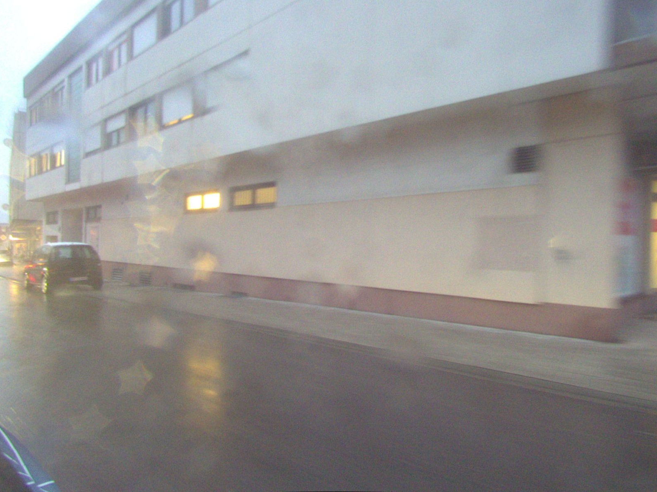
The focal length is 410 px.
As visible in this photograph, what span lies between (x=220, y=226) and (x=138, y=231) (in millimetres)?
5799

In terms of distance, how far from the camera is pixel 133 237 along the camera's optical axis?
16.7 meters

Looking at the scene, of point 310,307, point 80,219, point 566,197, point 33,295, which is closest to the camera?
point 566,197

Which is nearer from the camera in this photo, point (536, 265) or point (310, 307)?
point (536, 265)

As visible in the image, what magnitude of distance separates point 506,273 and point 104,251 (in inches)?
697

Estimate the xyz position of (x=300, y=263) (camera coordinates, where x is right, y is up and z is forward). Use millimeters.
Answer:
(-690, -435, 10181)

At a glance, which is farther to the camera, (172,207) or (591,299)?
(172,207)

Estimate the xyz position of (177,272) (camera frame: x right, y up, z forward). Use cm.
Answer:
(-521, -90, 1428)

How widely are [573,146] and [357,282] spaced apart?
4.76 meters

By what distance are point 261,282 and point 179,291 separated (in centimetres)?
401

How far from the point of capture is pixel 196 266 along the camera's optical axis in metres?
13.4

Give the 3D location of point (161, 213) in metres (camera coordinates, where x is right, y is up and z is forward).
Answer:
(-6.09, 1.15, 15.11)

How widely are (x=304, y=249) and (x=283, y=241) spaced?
32.4 inches

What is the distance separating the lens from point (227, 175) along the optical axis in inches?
487

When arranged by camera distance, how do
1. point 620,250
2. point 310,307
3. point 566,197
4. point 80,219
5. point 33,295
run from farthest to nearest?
point 80,219
point 33,295
point 310,307
point 566,197
point 620,250

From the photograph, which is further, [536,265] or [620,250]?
[536,265]

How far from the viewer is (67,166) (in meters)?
20.1

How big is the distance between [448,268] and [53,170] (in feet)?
72.9

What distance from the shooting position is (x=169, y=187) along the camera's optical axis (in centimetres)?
1475

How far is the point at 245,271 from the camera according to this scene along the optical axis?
1167 cm

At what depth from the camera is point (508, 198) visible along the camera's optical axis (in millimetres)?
6792

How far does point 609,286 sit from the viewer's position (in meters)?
5.84

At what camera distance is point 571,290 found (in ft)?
20.3
